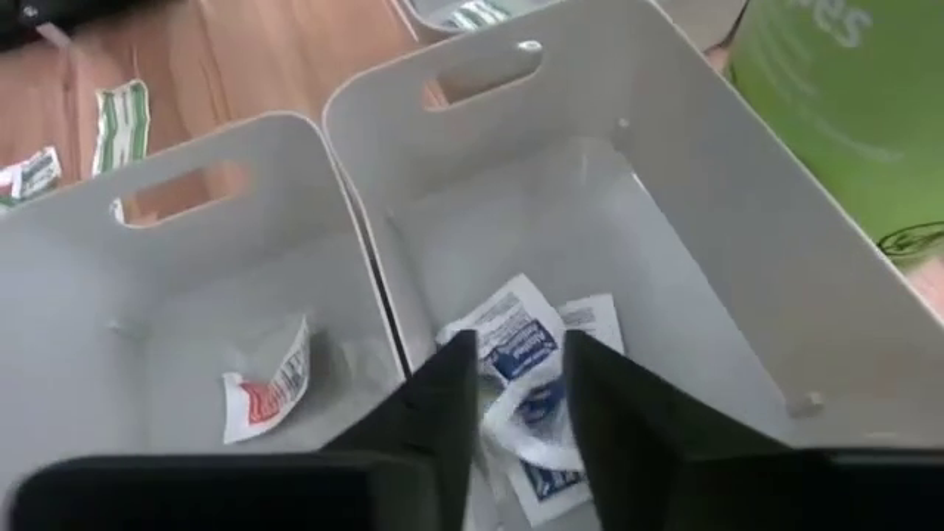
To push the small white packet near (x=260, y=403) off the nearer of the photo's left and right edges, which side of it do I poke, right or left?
right
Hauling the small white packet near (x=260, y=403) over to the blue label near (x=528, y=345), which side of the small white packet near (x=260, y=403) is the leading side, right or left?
right
